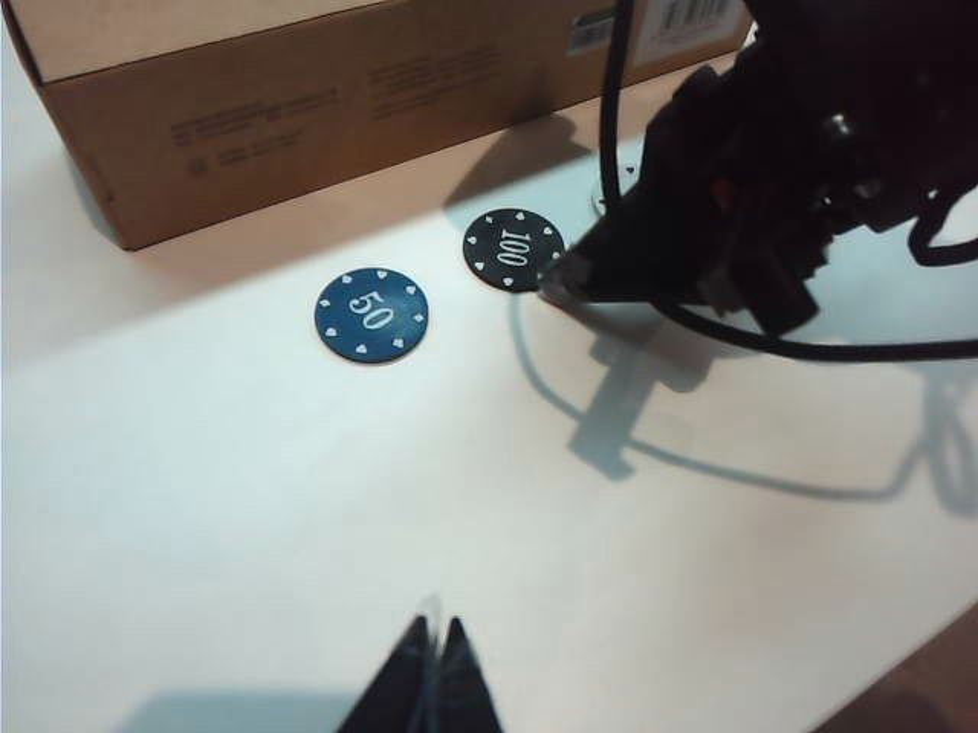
Operator: How far off is the box @ (199, 113) from the black chip @ (511, 243)? Round it.
Robot: 4 inches
Operator: is the black chip @ (511, 243) over 2.6 inches wide
Answer yes or no.
Robot: no
Operator: Quick one: depth of the box @ (199, 113)? Round it.
Robot: 9 inches
